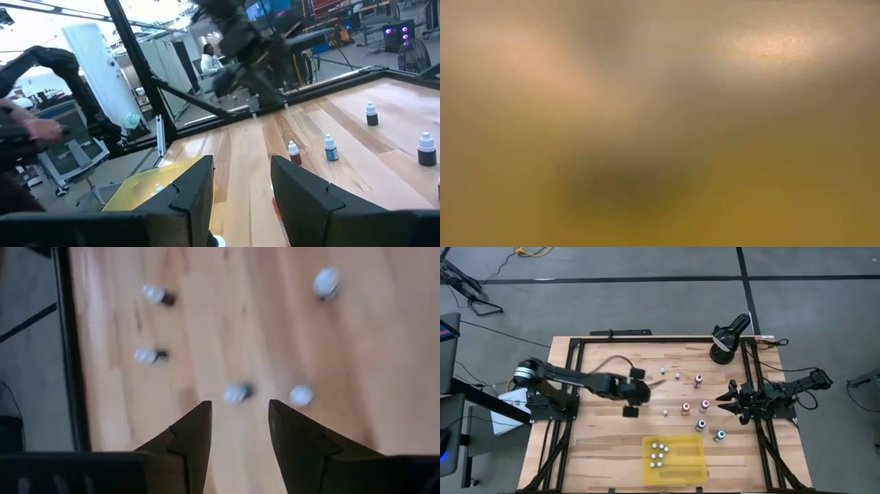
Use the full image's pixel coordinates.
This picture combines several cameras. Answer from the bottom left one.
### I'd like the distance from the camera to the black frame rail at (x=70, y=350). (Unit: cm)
38.1 centimetres

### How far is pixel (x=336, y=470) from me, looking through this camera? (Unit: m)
0.054 metres

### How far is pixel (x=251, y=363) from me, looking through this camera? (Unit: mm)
249 millimetres

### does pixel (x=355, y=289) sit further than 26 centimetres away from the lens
no

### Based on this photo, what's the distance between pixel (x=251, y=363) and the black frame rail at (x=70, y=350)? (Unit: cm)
32.3 centimetres

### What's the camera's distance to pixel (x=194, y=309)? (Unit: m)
0.283 metres

